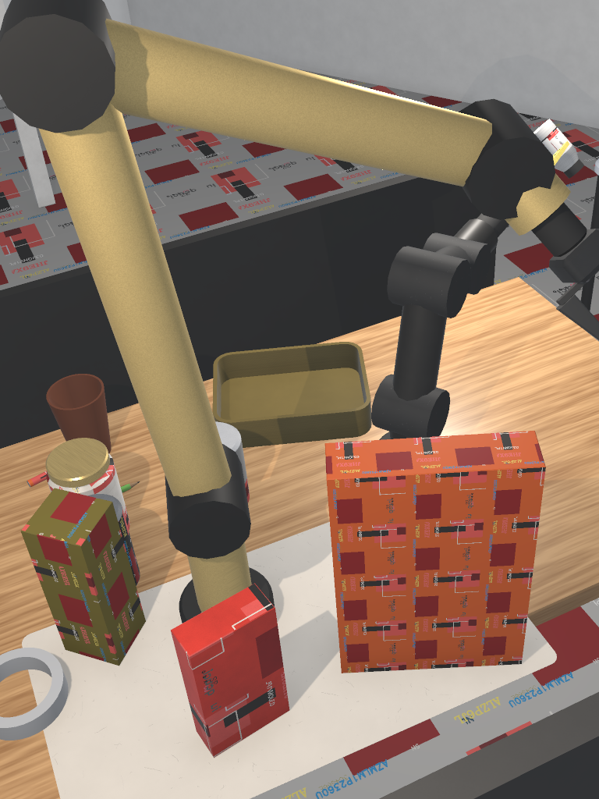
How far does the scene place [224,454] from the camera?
96.4 centimetres

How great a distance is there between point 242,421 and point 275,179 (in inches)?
88.73

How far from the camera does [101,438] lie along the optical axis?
1.33 meters

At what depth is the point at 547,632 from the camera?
186.9 cm

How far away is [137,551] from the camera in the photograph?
1.22 metres

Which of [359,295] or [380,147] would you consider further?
[359,295]

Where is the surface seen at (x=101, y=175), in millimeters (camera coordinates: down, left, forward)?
(-169, 151, 730)

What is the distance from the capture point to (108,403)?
153.3 centimetres

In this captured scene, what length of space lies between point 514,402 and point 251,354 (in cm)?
39.3

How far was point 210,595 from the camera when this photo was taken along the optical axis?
41.56 inches

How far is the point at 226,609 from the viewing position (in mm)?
919

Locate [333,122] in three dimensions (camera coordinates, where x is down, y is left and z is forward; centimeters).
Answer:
(-22.7, -2.8, 79.2)

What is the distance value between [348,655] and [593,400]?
0.57m

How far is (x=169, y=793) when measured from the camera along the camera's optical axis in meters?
0.96

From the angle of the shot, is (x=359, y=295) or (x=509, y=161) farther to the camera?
(x=359, y=295)

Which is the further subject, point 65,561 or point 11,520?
point 11,520

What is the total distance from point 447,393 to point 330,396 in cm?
24.6
